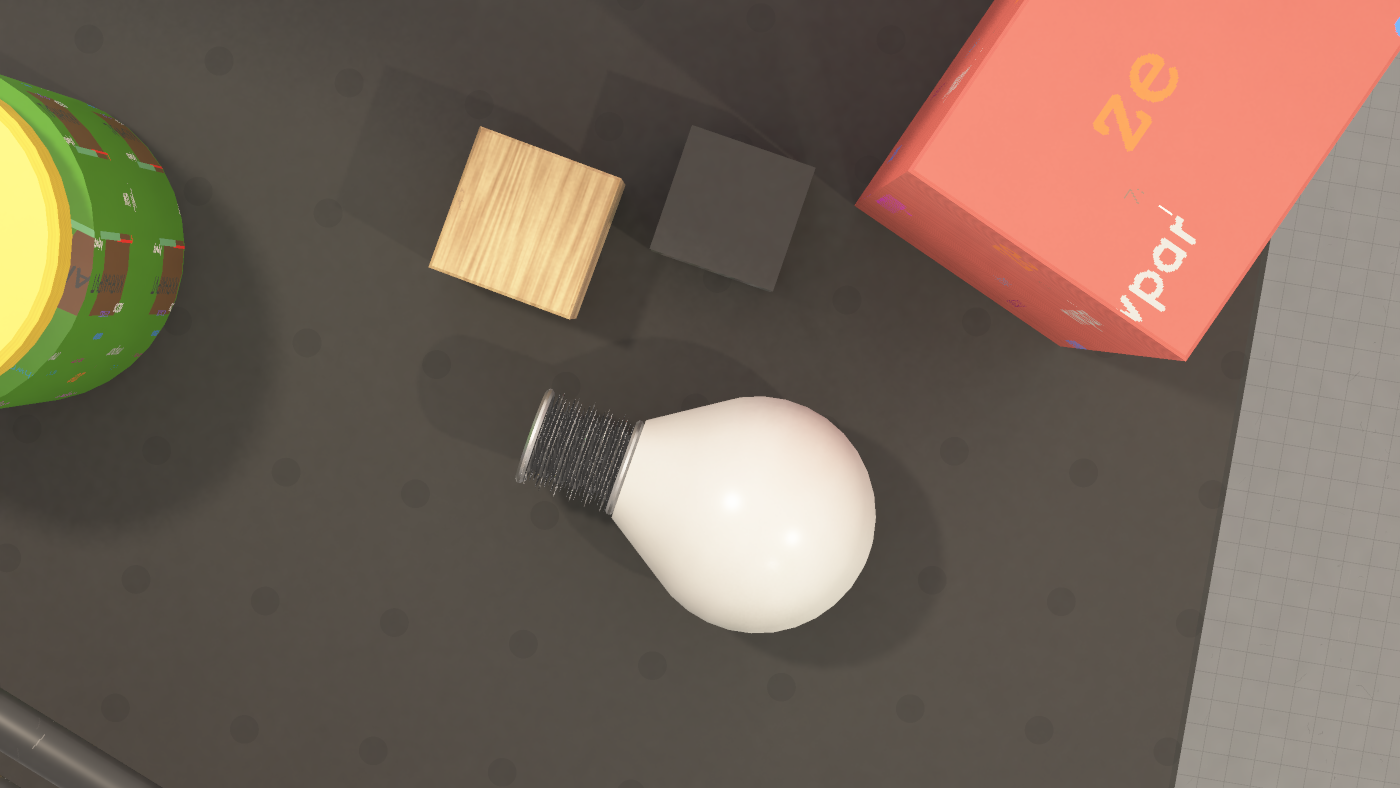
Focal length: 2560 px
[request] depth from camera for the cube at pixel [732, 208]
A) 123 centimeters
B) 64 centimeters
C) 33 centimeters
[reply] B) 64 centimeters
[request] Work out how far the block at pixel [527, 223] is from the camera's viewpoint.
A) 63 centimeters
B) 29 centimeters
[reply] A) 63 centimeters
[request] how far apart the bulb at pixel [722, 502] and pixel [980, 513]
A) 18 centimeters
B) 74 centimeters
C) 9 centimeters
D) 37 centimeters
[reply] C) 9 centimeters
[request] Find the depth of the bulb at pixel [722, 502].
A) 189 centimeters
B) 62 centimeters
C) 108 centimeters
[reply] B) 62 centimeters
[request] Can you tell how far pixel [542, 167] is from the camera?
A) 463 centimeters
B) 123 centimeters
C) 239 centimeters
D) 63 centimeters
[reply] D) 63 centimeters
